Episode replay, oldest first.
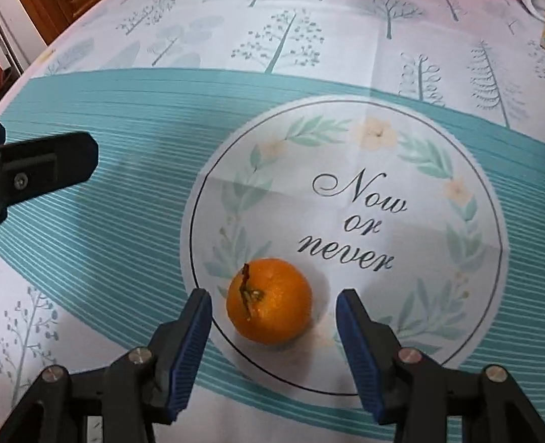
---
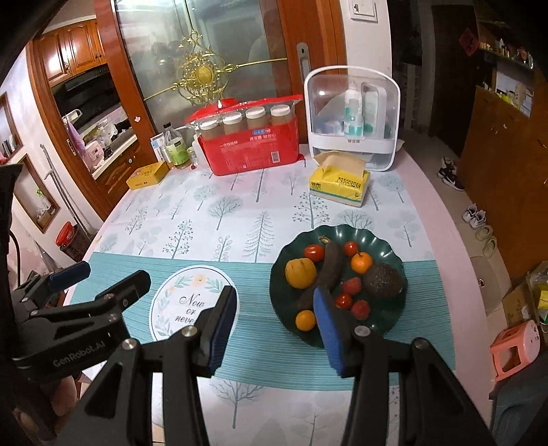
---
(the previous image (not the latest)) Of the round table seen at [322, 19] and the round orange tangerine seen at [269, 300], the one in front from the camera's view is the round orange tangerine.
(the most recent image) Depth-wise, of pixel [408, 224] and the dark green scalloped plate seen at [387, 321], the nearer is the dark green scalloped plate seen at [387, 321].
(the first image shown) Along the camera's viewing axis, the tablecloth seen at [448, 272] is 150 millimetres out.
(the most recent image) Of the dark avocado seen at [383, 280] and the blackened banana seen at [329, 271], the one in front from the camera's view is the dark avocado.
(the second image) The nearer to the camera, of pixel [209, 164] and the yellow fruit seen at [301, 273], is the yellow fruit seen at [301, 273].
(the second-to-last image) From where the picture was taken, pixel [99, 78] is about 277 millimetres away.
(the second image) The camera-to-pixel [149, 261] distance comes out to 458 millimetres.
